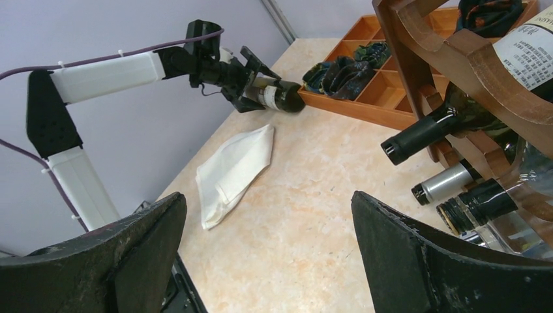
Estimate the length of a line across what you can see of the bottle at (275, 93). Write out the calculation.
Real size ≈ 7.0 cm
Edges: (273, 108), (278, 80)
Apparent size = √((278 − 273)² + (108 − 80)²) = 28 px
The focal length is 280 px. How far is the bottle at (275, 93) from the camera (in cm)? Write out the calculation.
Depth = focal length × real size ÷ apparent size = 280 × 7.0 ÷ 28 = 70.0 cm
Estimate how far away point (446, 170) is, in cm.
35.6
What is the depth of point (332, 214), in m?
0.472
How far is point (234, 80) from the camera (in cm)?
65.4
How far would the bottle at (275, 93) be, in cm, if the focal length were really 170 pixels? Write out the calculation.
Depth = focal length × real size ÷ apparent size = 170 × 7.0 ÷ 28 = 42.5 cm
